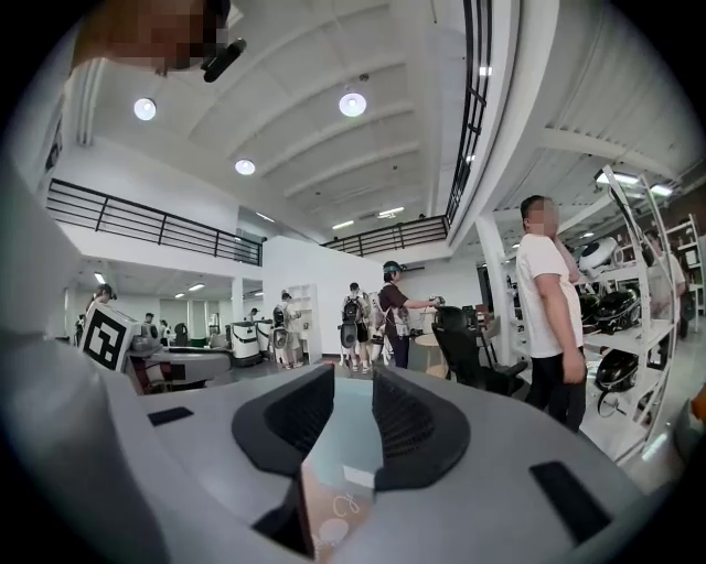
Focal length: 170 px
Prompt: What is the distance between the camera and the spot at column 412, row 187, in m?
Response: 6.37 m

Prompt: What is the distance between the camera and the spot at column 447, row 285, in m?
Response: 5.28 m

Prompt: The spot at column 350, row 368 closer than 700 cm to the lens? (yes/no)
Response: yes

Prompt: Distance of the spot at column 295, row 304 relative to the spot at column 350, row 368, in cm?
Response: 207 cm

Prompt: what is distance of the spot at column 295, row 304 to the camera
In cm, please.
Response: 405 cm

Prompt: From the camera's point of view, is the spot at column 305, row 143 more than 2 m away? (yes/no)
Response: yes

